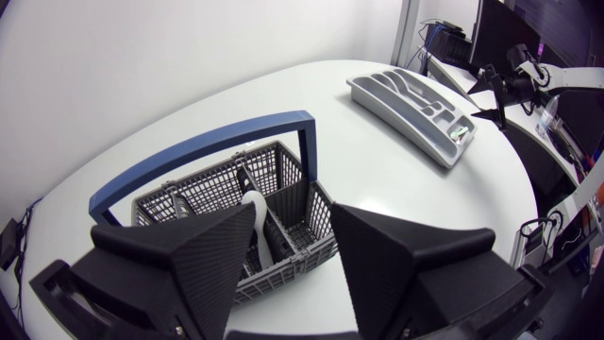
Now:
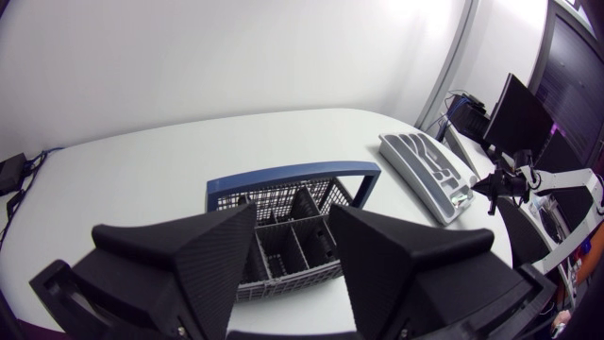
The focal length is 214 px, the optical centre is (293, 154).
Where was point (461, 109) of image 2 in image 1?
[437, 37]
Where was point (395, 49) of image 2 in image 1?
out of view
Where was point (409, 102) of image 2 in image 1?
[379, 43]
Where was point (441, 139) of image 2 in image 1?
[425, 73]
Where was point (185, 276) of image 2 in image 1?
on the gripper
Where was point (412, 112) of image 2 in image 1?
[385, 52]
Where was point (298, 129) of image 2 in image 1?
[253, 99]
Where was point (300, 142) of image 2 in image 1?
[256, 112]
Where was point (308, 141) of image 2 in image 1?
[265, 108]
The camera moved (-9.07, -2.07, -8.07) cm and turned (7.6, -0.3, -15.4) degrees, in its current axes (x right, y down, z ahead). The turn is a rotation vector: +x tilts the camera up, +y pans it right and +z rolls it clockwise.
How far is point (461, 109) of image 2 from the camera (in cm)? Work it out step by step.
Match in image 1: (437, 37)
Lens distortion: too large to triangulate
Estimated depth ≈ 106.3 cm
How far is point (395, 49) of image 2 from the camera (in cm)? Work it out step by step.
Match in image 1: out of view, so can't triangulate
Estimated depth ≈ 82.7 cm
